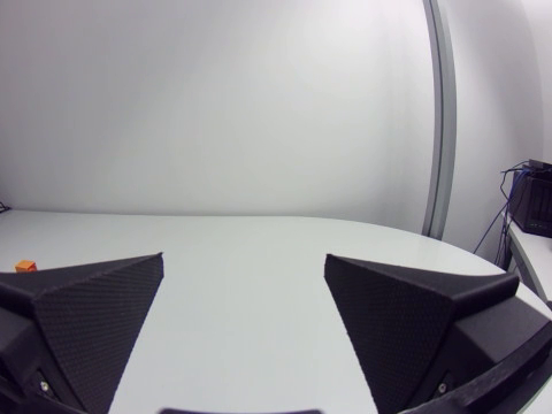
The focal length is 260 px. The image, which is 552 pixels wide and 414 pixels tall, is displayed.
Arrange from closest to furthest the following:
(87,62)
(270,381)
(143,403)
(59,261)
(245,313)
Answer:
(143,403) < (270,381) < (245,313) < (59,261) < (87,62)

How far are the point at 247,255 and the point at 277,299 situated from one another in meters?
0.16

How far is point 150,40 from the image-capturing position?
0.61 meters

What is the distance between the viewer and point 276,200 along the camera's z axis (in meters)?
0.82

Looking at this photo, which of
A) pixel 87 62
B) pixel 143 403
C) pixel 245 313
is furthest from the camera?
pixel 87 62

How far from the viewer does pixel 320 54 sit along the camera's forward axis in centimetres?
70.4

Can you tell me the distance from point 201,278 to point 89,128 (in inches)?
25.35

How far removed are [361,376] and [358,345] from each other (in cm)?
21.7

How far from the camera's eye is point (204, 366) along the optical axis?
24.9 cm

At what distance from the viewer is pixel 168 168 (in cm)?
74.2

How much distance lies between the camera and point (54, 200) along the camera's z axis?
2.306ft

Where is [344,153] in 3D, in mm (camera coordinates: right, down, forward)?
(220, -167, 804)

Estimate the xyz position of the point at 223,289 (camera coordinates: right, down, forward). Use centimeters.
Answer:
(-8.4, 13.7, 41.2)

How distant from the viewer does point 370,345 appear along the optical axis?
78 mm

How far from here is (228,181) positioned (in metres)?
0.78

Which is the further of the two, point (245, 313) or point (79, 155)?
point (79, 155)

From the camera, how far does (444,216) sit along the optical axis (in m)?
0.62

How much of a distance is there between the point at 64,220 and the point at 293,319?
765 mm

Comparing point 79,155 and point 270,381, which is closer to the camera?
point 270,381

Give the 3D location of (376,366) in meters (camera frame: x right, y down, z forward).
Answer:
(0.036, 0.055, 0.073)

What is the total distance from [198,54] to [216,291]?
2.146 ft

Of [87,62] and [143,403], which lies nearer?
[143,403]

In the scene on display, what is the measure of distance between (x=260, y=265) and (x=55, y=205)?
80.4 centimetres
